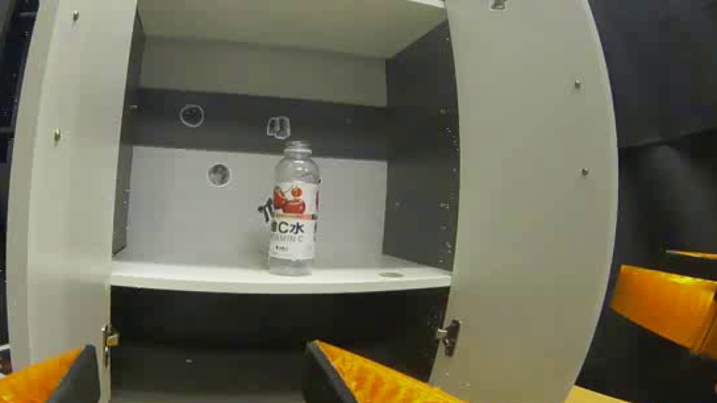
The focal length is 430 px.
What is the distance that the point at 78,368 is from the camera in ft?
0.362

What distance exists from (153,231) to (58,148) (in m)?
0.491

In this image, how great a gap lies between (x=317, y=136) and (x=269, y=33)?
0.228 meters

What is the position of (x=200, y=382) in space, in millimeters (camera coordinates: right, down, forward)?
(-204, 306, 532)

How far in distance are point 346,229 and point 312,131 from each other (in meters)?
0.218

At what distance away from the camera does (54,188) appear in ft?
0.669

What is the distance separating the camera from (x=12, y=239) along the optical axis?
163 mm

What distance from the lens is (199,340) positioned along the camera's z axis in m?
0.690

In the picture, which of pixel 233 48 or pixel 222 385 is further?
pixel 233 48

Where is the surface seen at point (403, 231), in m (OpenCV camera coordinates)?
(0.082, 0.059, 0.750)

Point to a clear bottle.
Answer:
(294,207)

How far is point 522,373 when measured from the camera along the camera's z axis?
427mm

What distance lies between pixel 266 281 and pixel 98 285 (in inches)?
7.89

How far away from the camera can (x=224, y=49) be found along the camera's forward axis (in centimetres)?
68.7

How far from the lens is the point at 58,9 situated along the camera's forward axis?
0.562 ft

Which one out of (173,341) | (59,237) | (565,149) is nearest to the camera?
(59,237)

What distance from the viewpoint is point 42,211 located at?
186 mm

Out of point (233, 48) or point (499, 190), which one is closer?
point (499, 190)
